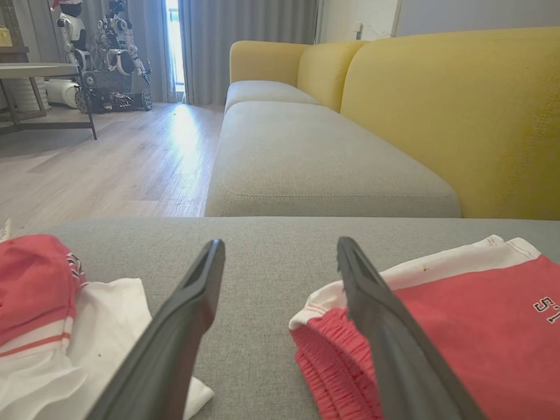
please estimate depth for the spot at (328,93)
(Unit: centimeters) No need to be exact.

around 173 cm

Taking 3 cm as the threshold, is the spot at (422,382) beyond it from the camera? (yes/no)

yes

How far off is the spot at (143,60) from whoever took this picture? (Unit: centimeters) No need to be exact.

around 317 cm

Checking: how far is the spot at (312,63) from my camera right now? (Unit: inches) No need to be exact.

around 85 in

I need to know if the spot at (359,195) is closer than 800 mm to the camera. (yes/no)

yes

